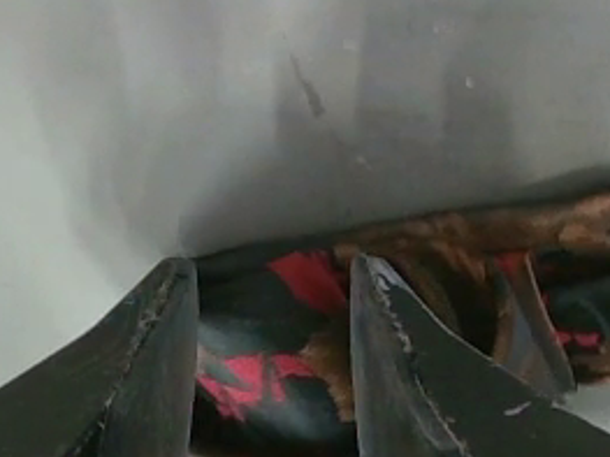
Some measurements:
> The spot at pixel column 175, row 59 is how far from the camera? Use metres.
The estimated depth of the spot at pixel column 175, row 59 from the camera is 0.159 metres.
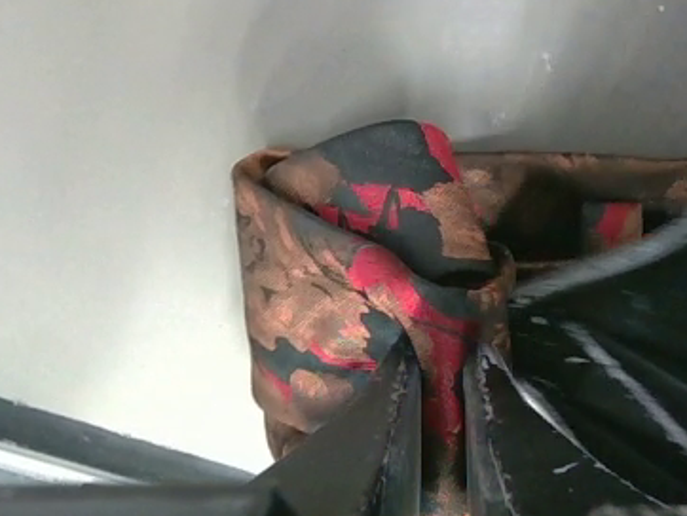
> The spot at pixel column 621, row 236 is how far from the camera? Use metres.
The estimated depth of the spot at pixel column 621, row 236 from the camera is 0.166 metres.
